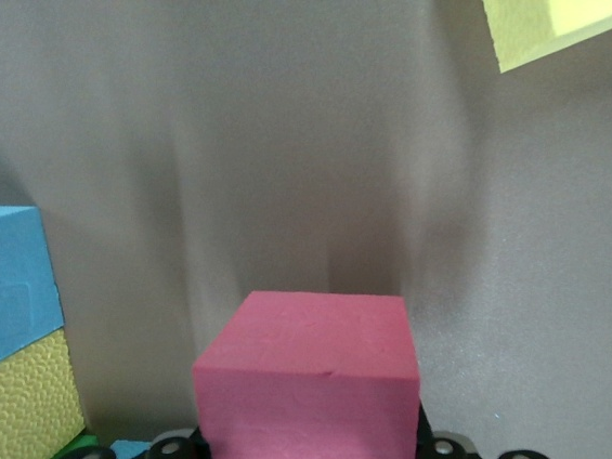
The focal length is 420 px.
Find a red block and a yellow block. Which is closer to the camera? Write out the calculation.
Red block: pixel (307, 383), depth ≈ 10.8 cm
Yellow block: pixel (39, 414), depth ≈ 19.7 cm
Comparison: 10.8 < 19.7
Answer: red block
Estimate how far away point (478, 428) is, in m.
0.19
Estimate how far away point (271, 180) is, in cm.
17.3
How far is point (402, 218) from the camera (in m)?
0.17
